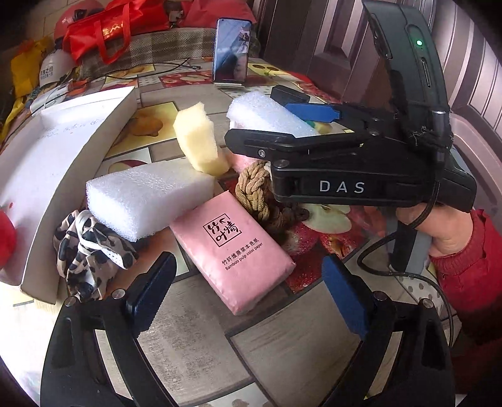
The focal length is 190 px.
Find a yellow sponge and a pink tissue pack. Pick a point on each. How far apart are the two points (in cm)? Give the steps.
Yellow sponge: at (198, 141), depth: about 12.8 cm
Pink tissue pack: at (232, 250), depth: about 11.0 cm
Difference across the image: about 7.6 cm
Depth difference = 12.8 - 11.0 = 1.8 cm
Distance = sqrt(difference across the image^2 + depth difference^2) = sqrt(7.6^2 + 1.8^2) = 7.8 cm
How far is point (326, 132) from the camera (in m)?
0.18
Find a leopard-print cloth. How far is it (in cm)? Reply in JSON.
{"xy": [85, 247], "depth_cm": 8.6}
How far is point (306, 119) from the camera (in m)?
0.18
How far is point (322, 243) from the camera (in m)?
0.15
